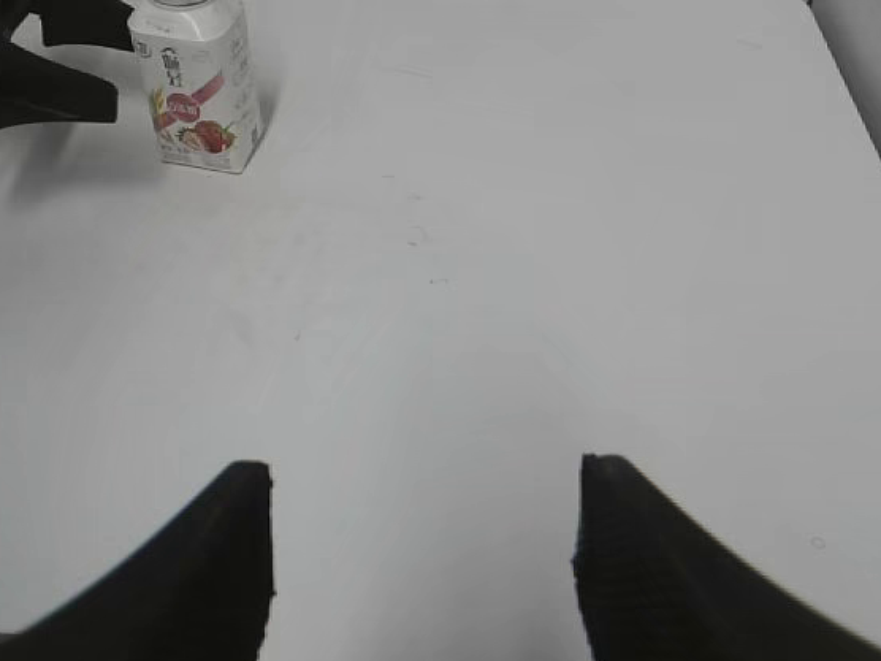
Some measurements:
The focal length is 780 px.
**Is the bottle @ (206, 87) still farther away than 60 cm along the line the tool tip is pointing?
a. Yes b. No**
b

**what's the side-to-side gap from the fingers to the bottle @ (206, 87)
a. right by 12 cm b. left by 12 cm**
b

